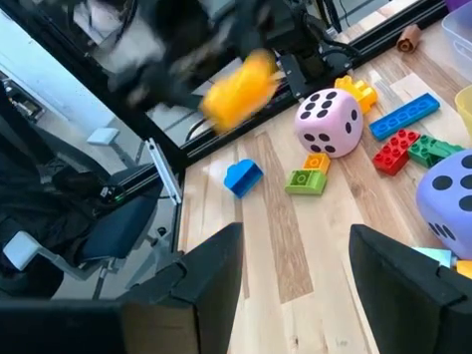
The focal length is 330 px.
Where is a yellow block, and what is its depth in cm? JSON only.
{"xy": [239, 94], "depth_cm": 29.4}
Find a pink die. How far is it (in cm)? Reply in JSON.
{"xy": [330, 121], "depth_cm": 45.5}
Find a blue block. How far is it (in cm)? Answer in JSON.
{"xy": [422, 106], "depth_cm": 46.3}
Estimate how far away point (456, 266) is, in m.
0.32
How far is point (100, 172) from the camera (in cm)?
171.1
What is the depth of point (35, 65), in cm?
337.9
